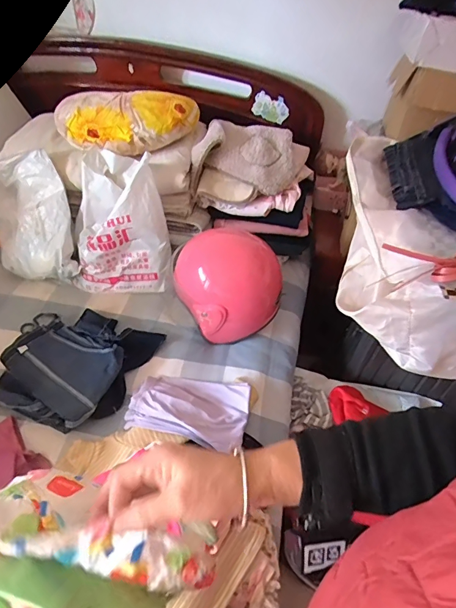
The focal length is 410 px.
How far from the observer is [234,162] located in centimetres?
108.4

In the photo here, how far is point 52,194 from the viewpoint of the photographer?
1037 mm

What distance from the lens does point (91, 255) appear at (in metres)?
1.031

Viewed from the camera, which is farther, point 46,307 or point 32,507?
point 46,307

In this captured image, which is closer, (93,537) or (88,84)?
(93,537)

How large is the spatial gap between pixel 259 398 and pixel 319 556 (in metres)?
0.554

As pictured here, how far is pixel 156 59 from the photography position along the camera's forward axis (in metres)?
1.212

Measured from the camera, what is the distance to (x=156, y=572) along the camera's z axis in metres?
0.312

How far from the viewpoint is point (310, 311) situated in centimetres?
131.7

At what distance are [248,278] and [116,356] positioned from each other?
344 millimetres

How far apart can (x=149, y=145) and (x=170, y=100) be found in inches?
5.61

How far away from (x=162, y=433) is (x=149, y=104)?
0.797m

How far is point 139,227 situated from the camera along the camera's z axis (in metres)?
0.998

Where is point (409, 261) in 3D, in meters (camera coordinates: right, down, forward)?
(0.351, -0.082, 0.787)

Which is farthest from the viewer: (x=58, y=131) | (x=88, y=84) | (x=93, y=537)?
(x=88, y=84)

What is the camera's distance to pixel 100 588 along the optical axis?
0.333 m

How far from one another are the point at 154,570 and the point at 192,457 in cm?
8.6

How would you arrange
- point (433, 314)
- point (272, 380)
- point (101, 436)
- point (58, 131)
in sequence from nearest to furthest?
point (433, 314) → point (101, 436) → point (272, 380) → point (58, 131)

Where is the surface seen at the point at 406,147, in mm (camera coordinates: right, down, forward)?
(389, -340, 886)

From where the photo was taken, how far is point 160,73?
3.996 ft

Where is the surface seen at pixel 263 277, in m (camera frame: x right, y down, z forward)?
(0.082, -0.061, 0.939)

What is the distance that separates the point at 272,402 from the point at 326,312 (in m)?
0.472
